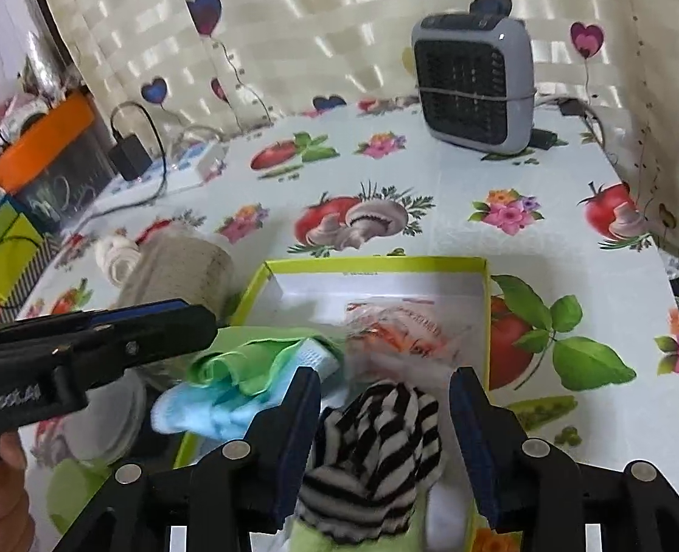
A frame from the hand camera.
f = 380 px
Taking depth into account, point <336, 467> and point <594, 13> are fifty centimetres apart.
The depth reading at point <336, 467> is twelve centimetres.
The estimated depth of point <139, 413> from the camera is eighteen centimetres.
